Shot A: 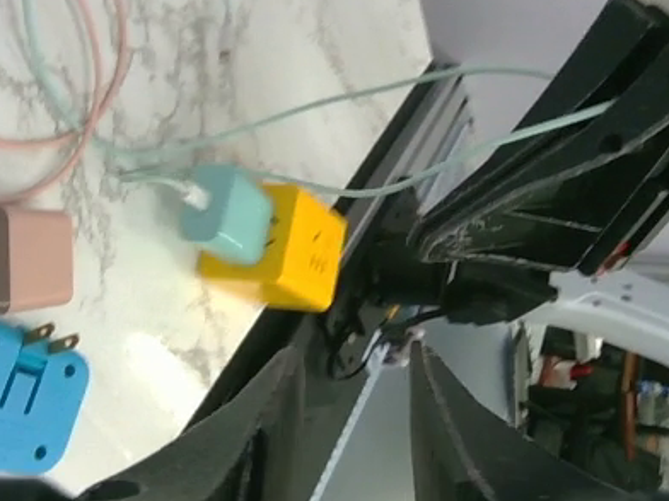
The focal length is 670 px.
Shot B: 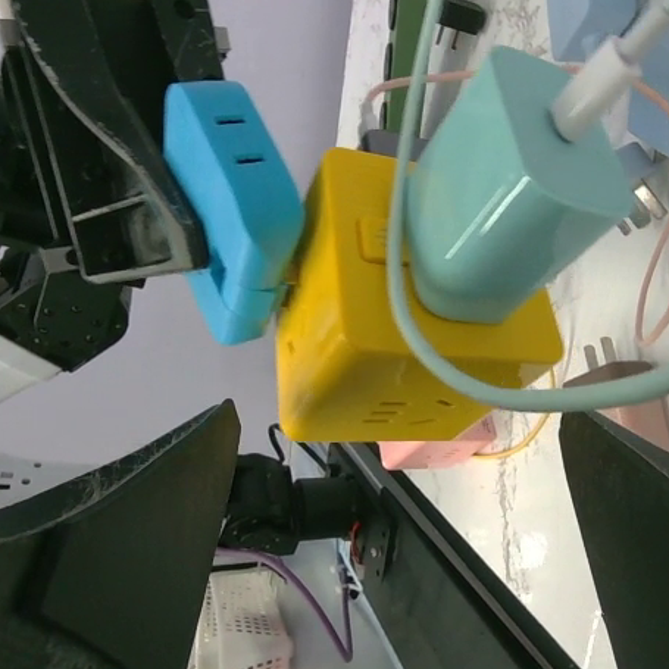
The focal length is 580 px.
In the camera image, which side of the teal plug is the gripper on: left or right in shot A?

right

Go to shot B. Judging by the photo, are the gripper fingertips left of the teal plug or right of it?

left

